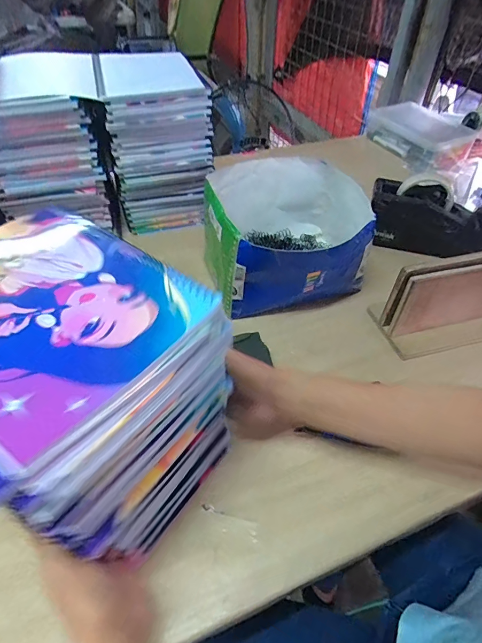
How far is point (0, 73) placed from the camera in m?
0.599

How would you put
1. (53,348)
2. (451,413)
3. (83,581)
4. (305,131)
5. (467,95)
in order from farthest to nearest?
(305,131), (467,95), (451,413), (83,581), (53,348)

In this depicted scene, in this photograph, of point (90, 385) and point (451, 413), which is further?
point (451, 413)

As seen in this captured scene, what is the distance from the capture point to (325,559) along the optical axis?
352 millimetres

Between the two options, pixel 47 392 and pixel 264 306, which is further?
pixel 264 306

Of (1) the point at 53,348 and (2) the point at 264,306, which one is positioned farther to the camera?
(2) the point at 264,306

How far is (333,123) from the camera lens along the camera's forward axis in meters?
1.583

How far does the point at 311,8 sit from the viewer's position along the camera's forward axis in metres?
1.443

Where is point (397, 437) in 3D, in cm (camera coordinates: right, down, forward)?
(14.7, 10.9, 35.6)

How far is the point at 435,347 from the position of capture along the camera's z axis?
1.750ft

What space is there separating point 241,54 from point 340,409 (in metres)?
2.276

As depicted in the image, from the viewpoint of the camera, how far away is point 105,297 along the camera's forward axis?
25.0cm

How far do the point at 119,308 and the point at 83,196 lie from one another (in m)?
0.450

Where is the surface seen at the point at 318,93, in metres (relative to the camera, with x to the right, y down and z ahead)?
(0.315, -0.926, 1.540)

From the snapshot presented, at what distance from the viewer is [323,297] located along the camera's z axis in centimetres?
57.8

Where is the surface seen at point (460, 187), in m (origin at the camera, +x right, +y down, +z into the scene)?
(0.541, -0.330, 0.932)

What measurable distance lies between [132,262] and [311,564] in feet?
1.020

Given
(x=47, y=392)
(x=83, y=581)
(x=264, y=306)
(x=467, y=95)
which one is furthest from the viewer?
(x=467, y=95)

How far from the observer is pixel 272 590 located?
0.332 meters

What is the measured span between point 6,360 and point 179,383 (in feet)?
0.322

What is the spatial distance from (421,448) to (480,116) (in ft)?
3.602

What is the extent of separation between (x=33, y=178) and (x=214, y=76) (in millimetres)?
2334

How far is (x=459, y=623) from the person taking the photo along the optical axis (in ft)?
1.161
